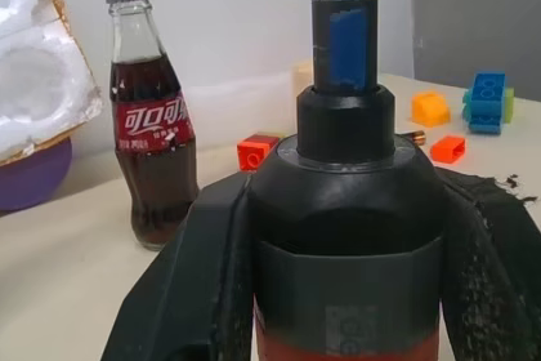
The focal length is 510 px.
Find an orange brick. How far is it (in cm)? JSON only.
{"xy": [429, 106], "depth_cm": 55.8}
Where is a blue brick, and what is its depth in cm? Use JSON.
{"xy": [488, 85], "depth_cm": 52.6}
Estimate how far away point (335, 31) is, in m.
0.077
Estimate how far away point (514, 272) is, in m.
0.064
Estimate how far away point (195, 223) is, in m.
0.076
